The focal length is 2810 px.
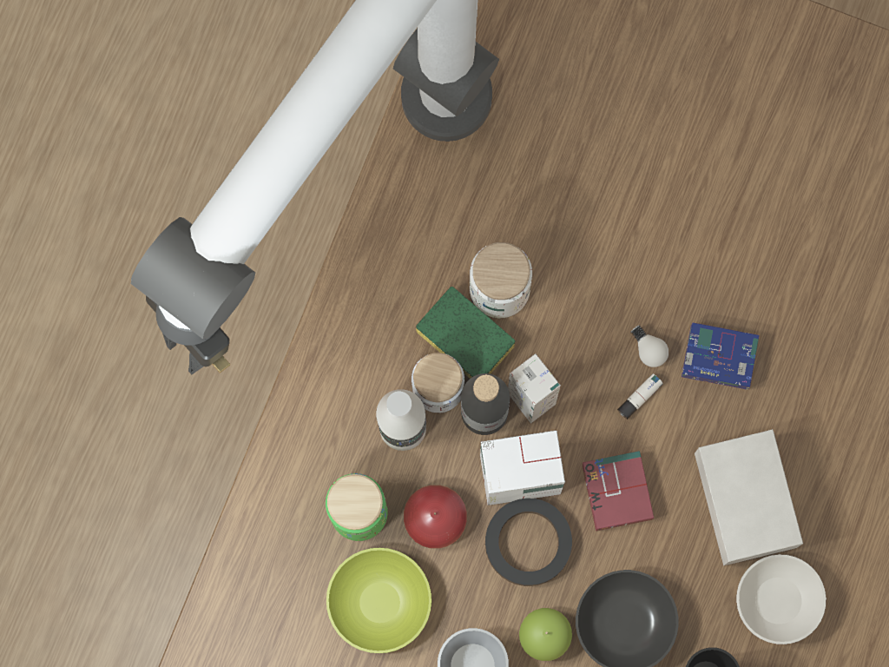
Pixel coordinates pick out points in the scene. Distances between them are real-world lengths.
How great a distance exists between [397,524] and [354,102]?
0.792 m

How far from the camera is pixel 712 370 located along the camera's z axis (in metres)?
3.570

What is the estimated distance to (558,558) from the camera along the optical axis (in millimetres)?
3539

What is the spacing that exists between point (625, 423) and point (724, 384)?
0.445 ft

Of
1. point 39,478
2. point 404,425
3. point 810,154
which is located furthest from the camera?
point 39,478

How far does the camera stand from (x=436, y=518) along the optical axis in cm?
349.8

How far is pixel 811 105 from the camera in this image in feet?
11.984

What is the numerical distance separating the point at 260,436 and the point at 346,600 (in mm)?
238

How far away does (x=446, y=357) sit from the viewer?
11.493 feet

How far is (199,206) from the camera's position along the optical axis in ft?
14.315

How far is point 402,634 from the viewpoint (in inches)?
139.00

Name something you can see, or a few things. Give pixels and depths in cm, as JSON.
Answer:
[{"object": "jar", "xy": [500, 280], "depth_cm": 347.9}, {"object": "box", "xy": [522, 467], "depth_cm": 342.6}]

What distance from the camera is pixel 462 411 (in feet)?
11.519

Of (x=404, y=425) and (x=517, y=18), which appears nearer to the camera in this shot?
(x=404, y=425)

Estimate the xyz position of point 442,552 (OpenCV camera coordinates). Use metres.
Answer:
(-0.003, 0.278, 3.566)

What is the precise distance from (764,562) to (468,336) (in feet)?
1.537

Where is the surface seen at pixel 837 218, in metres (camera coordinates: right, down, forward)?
(0.507, -0.148, 3.630)
